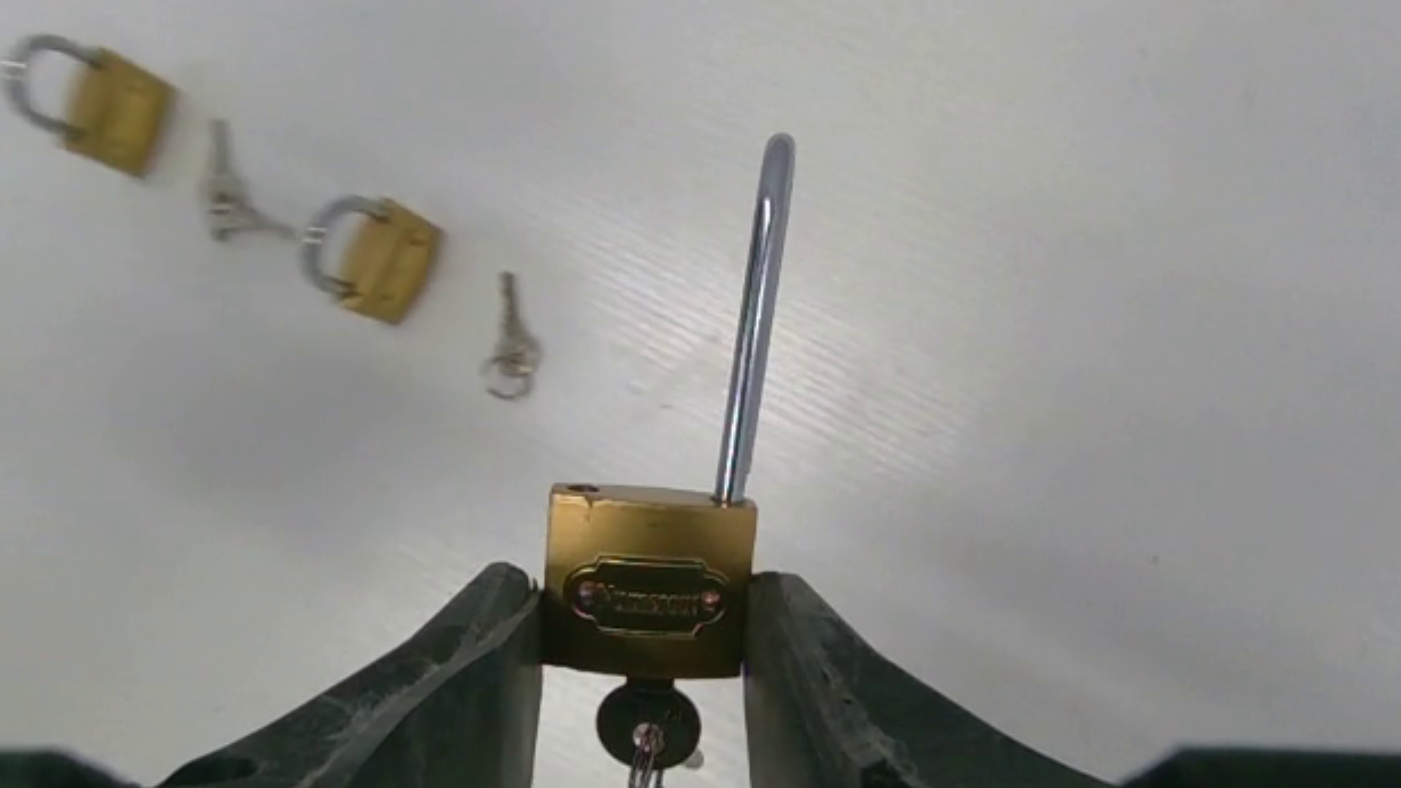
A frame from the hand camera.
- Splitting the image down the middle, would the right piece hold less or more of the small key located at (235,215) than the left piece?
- Less
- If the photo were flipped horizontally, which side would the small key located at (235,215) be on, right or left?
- Right
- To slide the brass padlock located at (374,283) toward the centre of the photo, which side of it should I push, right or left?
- Left
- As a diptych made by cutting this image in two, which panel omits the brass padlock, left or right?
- Right
